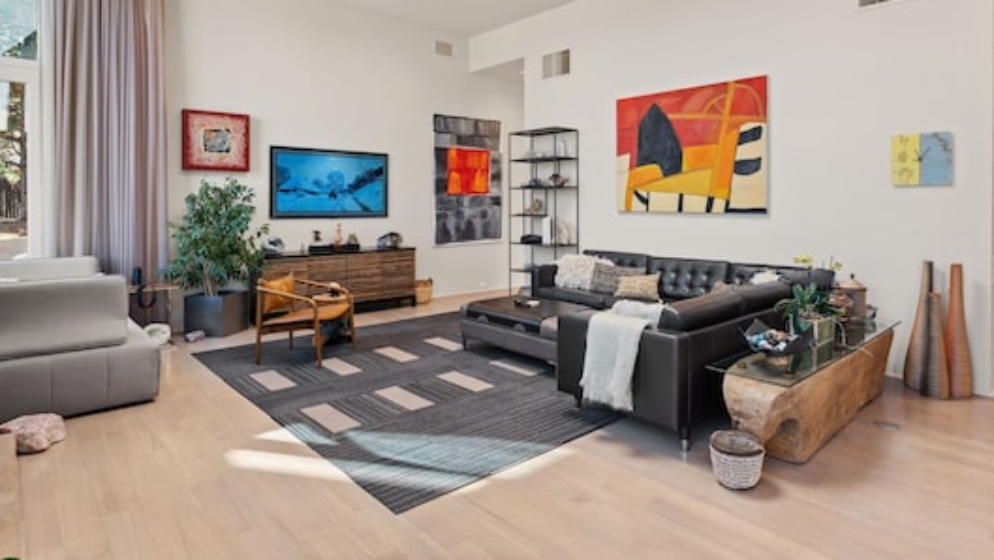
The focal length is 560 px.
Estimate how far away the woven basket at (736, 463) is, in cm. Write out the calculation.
Edges: (736, 429), (736, 490)
Real size ≈ 30.0 cm
Size in pixels = 490 − 429 = 61 px
Distance = focal length × real size ÷ size in pixels = 560 × 30.0 ÷ 61 = 275.4 cm
